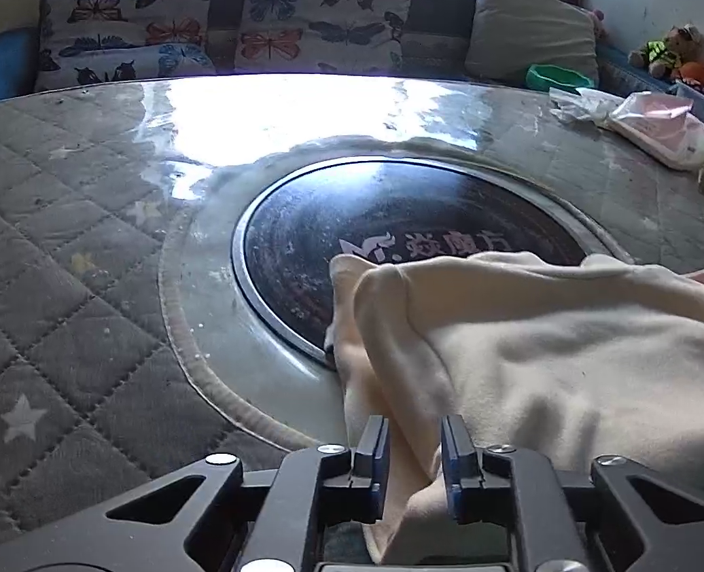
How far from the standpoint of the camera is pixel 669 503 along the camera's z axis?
2.80 inches

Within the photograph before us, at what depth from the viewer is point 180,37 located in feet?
4.935

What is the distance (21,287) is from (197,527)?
9.44 inches

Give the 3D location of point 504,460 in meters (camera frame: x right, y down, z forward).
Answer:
(0.031, 0.037, 0.097)

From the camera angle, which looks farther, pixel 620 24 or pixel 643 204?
pixel 620 24

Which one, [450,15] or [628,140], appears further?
[450,15]

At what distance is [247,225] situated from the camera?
312mm

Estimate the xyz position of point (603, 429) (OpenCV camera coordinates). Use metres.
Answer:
(0.094, 0.054, 0.167)

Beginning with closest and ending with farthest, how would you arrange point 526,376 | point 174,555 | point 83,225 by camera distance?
point 174,555 < point 526,376 < point 83,225

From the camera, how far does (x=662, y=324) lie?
0.743ft

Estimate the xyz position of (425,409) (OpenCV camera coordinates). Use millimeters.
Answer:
(25, 43, 172)

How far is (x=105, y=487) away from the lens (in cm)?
16.6

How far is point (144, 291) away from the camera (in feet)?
0.827

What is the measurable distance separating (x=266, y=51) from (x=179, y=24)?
32.5 cm

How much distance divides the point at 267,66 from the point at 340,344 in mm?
1613

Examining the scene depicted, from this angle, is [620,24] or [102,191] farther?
[620,24]

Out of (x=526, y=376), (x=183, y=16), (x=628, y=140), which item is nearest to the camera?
(x=526, y=376)

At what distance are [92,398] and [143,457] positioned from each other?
4.1cm

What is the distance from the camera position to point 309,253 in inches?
11.68

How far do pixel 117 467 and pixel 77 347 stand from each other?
0.072 metres

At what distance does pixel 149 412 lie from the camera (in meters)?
0.196

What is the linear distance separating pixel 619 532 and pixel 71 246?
0.305m

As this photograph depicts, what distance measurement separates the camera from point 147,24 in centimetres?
143.4
